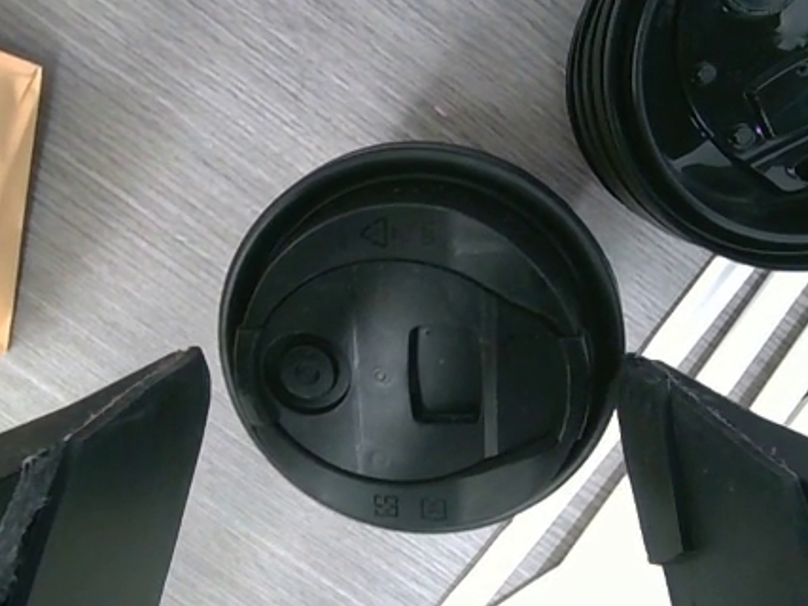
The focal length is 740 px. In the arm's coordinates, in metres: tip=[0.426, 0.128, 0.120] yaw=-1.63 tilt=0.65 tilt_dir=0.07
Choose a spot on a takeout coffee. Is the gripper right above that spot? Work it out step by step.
Takeout coffee: pixel (421, 336)
Going straight down, the gripper lands at: (412, 376)
Error right in the picture ≈ 0.002 m
Error up in the picture ≈ 0.011 m
Picture right, in the arm's axes = (cos(yaw), sin(yaw)) = (cos(-1.63), sin(-1.63)) = (-0.059, -0.998)
Picture up, in the arm's axes = (-sin(yaw), cos(yaw)) = (0.998, -0.059)
Move = error right * picture right + error up * picture up = 0.002 * (-0.059, -0.998) + 0.011 * (0.998, -0.059) = (0.011, -0.003) m
Target = tip + move = (0.426, 0.128) + (0.011, -0.003) = (0.437, 0.125) m
Length of the move = sqrt(0.011^2 + (-0.003)^2) = 0.011 m
Lined up (within 0.02 m)? 0.011 < 0.02, so yes
